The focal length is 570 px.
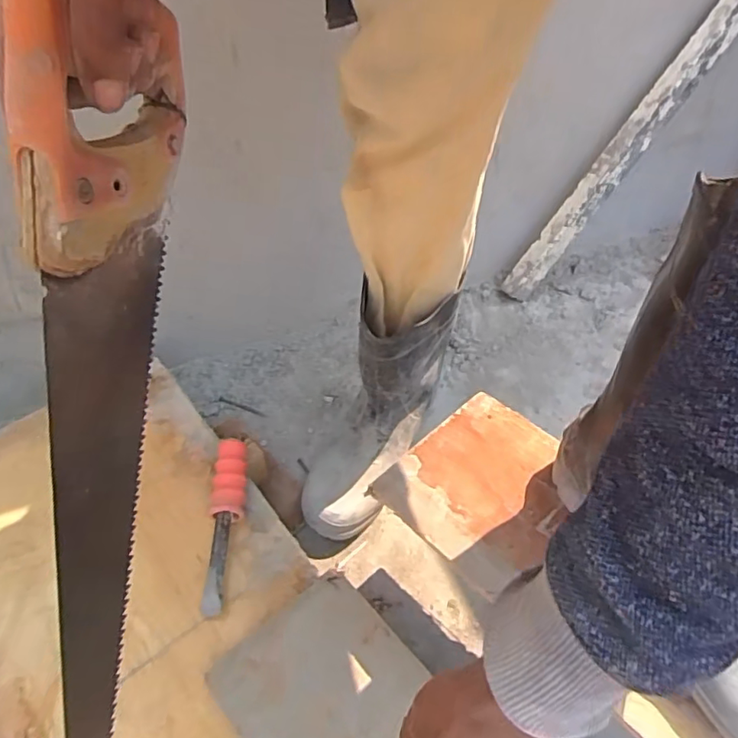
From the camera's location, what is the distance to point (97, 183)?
278mm

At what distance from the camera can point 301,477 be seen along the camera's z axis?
2.336 ft

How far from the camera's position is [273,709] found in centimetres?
46.5

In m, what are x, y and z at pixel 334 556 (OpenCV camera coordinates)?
(-0.039, 0.212, 0.640)

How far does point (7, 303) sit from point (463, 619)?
2.039 ft

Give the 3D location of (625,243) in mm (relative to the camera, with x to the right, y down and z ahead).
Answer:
(467, -229, 1031)

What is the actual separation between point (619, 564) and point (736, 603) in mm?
35

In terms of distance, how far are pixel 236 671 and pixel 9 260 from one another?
500 millimetres

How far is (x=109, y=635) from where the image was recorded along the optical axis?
13.81 inches

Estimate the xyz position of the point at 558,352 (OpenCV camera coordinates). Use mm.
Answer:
(291, -25, 868)

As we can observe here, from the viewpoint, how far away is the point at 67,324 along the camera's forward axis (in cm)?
28.5

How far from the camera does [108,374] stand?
321 millimetres

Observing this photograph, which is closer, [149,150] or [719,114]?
[149,150]

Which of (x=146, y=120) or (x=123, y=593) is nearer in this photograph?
(x=146, y=120)

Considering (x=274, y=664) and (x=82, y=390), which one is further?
(x=274, y=664)

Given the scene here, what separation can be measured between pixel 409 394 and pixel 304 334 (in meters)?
0.272

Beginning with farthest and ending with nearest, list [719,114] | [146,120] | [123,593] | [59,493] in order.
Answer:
[719,114] > [123,593] > [146,120] > [59,493]

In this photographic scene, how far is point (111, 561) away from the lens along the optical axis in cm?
34.4

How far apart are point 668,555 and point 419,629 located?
46.6 cm

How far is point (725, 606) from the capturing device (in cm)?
17.8

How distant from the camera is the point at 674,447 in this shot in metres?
0.180

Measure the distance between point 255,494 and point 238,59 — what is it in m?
0.456

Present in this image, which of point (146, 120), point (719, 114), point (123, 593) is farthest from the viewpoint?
point (719, 114)
